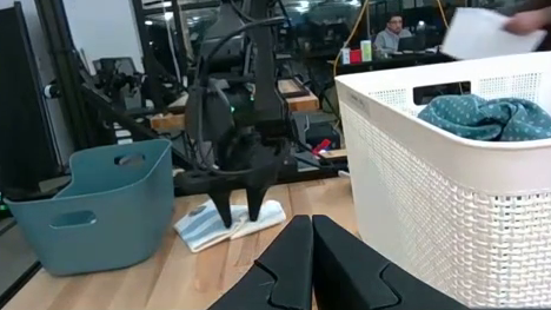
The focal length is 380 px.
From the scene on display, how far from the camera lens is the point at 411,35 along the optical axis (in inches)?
177.81

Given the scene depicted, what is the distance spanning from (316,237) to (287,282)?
23 mm

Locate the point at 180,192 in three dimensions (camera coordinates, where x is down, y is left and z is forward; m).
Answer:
(0.076, 0.190, 0.772)

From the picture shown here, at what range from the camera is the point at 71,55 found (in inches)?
27.56

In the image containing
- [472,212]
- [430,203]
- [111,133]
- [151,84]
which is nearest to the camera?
[472,212]

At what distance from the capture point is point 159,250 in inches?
22.03

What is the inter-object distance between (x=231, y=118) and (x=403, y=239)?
0.26 meters

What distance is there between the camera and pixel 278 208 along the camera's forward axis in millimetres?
641

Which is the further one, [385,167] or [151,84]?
[151,84]

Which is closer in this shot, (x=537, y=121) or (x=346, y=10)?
(x=537, y=121)

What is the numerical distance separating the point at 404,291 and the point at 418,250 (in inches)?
8.73

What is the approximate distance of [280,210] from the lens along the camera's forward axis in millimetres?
635

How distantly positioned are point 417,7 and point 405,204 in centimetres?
476.7

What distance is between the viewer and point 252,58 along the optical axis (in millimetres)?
522

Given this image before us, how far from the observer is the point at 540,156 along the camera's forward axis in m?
0.16

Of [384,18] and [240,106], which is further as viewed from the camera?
[384,18]

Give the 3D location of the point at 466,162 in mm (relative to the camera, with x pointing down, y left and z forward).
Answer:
(3, -89, 177)

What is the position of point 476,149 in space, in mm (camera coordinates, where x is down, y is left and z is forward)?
(-3, -90, 170)

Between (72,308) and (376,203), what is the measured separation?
1.222ft

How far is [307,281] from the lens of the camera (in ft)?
0.23

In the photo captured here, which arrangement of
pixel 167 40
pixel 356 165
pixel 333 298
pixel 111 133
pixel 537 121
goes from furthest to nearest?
pixel 167 40 > pixel 111 133 > pixel 356 165 > pixel 537 121 > pixel 333 298

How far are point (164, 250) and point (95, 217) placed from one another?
11.6cm

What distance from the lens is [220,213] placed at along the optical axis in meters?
0.57
